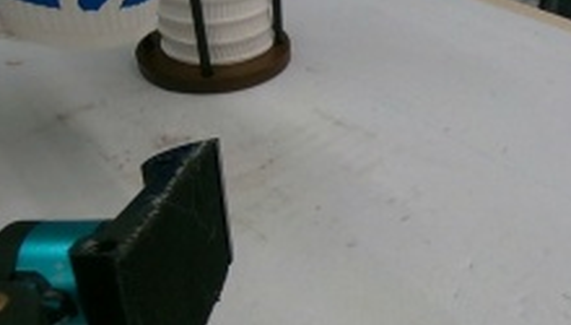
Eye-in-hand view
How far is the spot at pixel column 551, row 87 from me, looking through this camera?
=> 37.5 centimeters or so.
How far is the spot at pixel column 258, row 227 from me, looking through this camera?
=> 27.7 centimeters or so.
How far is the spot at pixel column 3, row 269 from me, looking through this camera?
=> 8.6 centimeters or so.
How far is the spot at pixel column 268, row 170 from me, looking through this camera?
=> 31.5 centimeters or so.
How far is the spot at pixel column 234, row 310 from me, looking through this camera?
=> 23.6 centimeters or so.
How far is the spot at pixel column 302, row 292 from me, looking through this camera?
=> 24.1 centimeters or so.
